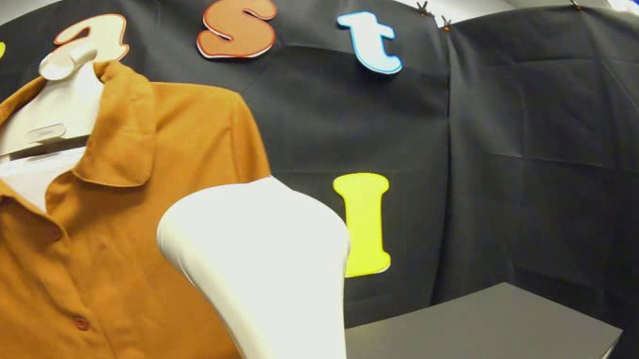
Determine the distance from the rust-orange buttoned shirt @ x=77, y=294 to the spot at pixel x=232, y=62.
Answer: 711 mm
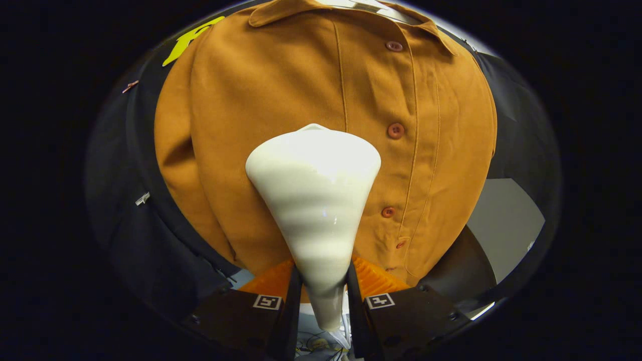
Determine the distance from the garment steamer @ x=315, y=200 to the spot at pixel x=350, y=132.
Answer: 65 mm
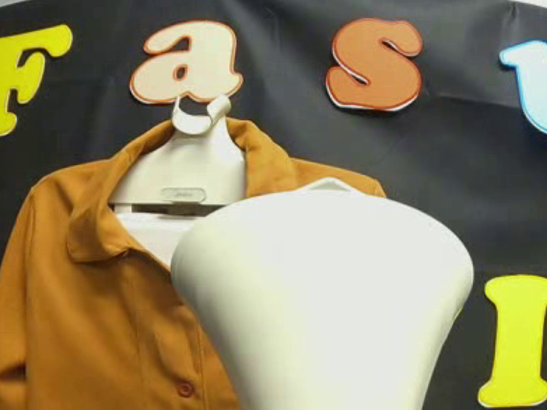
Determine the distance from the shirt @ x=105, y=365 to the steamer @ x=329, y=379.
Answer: 346 mm
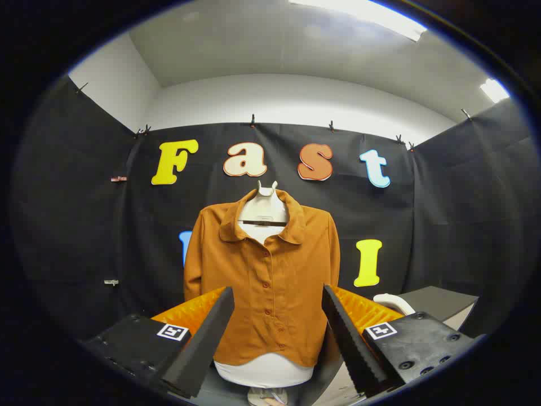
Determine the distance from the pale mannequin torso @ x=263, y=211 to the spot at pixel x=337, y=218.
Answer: 585 mm
